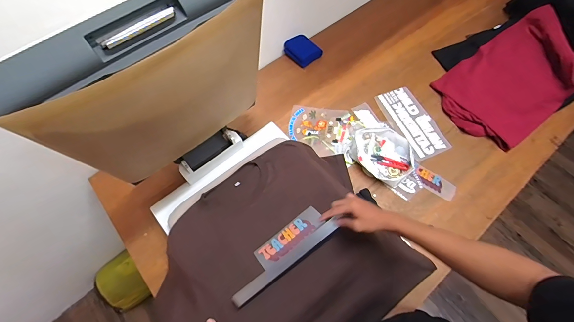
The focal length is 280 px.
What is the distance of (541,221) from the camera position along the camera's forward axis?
157.3 centimetres

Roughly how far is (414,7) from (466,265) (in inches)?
42.10

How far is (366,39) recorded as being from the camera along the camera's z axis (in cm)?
111.1

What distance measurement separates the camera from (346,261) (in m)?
0.704

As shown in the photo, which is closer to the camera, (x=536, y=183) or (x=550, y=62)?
(x=550, y=62)

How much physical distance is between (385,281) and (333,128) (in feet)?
1.582

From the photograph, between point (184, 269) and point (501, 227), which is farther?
point (501, 227)

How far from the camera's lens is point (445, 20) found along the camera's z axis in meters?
1.110

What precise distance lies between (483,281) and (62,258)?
5.976ft

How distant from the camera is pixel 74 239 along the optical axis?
151.3cm

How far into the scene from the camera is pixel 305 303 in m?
0.694

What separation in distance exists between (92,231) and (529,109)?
2045 millimetres

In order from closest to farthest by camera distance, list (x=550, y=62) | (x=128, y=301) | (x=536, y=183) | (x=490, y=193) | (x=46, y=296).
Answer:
1. (x=490, y=193)
2. (x=550, y=62)
3. (x=128, y=301)
4. (x=46, y=296)
5. (x=536, y=183)

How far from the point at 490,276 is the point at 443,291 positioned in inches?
46.14

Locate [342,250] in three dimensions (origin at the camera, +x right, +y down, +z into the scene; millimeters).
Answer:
(141, 223, 705)

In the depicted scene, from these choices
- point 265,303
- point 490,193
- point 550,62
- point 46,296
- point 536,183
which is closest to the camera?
point 265,303

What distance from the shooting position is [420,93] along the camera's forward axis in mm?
1000

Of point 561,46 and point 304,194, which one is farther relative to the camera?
point 561,46

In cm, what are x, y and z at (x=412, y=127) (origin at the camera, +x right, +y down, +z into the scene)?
(42.2, -11.2, 93.7)

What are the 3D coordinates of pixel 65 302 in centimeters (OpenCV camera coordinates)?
(-114.1, 73.4, 150.0)

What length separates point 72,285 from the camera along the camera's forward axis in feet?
4.954

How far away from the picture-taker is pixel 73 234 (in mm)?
1510

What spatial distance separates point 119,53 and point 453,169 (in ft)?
2.956
